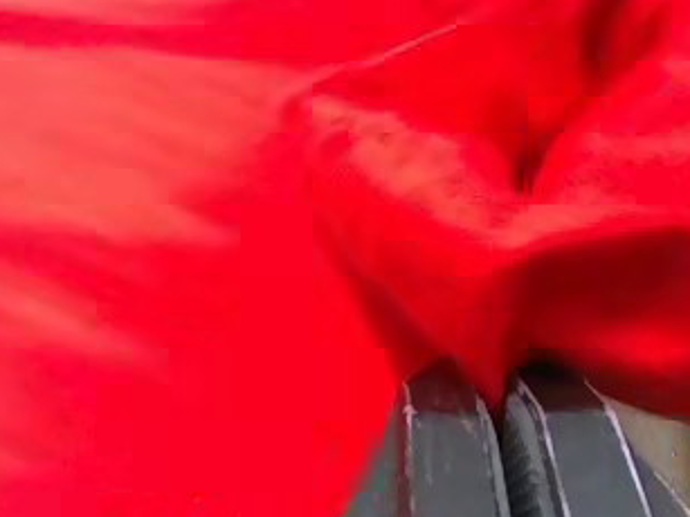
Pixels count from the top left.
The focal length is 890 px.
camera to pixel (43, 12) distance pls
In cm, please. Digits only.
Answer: 27.3
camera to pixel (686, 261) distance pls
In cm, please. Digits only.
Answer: 7.5
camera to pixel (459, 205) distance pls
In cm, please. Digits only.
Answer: 8.6
